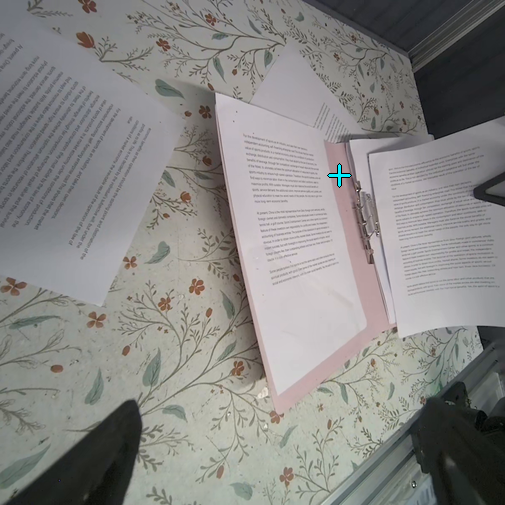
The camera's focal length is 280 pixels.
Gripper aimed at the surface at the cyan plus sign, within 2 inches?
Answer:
no
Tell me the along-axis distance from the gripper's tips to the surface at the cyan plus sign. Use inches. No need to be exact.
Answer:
16
